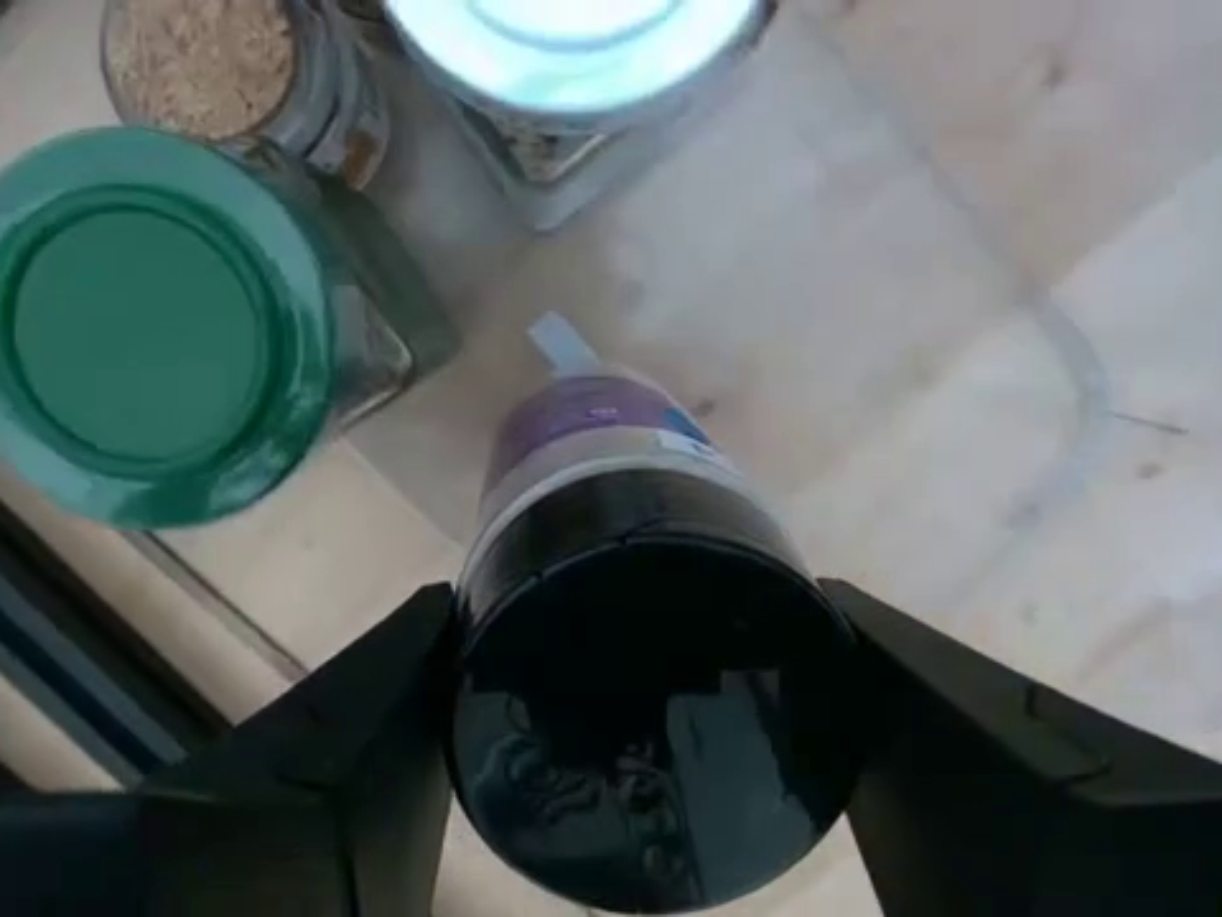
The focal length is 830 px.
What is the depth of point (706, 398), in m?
0.200
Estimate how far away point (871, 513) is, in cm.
20.7
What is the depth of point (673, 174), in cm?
18.9
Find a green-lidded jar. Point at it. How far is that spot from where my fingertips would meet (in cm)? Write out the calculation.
Where the fingertips would meet: at (628, 610), depth ~ 11.0 cm
Green-lidded jar: at (192, 314), depth ~ 8.4 cm
Forward = object depth - fingertip depth = 8.4 - 11.0 = -2.6 cm
Right of the fingertips ~ -4.7 cm
Down from the fingertips ~ -3.5 cm
Straight-line distance = sqrt(forward**2 + right**2 + down**2) = sqrt((-2.6)**2 + (-4.7)**2 + (-3.5)**2) = 6.4 cm
